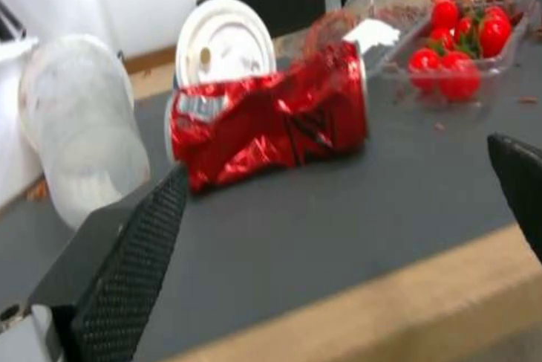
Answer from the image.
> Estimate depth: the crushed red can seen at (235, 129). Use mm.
243
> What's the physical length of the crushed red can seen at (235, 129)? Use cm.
12.6
